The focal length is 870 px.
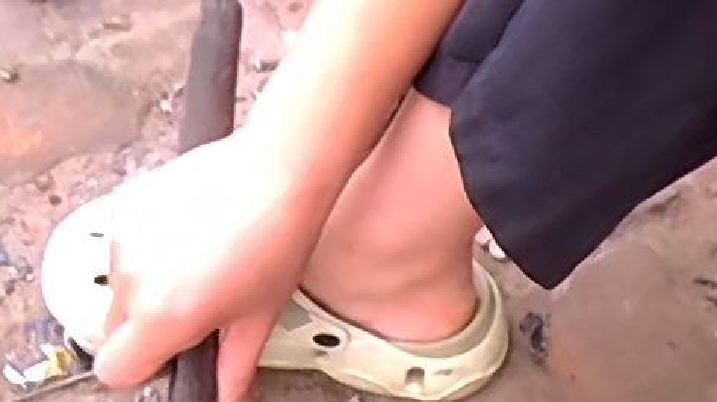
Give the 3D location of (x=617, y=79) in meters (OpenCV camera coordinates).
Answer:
(0.082, -0.038, 0.278)

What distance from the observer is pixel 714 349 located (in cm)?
54.1

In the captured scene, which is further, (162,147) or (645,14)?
(162,147)

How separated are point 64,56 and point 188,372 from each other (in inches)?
14.27

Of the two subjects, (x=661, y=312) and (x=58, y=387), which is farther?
(x=661, y=312)

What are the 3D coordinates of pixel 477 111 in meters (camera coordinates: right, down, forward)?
(0.042, -0.031, 0.309)

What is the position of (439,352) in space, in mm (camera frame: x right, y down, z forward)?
(45, 84, 478)

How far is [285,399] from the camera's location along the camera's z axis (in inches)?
19.46

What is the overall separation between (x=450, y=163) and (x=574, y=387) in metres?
0.197

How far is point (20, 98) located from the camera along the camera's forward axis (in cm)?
63.4

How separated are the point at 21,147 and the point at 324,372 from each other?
272 millimetres

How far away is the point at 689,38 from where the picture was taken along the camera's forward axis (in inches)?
10.50

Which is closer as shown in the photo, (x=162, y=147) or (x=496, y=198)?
(x=496, y=198)

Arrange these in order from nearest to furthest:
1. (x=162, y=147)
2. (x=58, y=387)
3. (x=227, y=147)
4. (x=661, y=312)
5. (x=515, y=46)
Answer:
(x=515, y=46) < (x=227, y=147) < (x=58, y=387) < (x=661, y=312) < (x=162, y=147)

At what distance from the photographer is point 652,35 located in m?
0.268

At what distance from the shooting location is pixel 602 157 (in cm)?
29.5

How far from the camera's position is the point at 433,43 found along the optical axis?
0.372 meters

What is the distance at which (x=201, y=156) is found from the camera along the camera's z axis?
15.09 inches

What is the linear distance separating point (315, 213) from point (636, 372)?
0.854ft

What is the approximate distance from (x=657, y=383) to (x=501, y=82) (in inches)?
11.77

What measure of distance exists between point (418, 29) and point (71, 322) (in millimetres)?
263

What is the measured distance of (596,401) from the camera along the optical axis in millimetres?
510

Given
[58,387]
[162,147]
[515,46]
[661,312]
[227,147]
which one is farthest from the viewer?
[162,147]
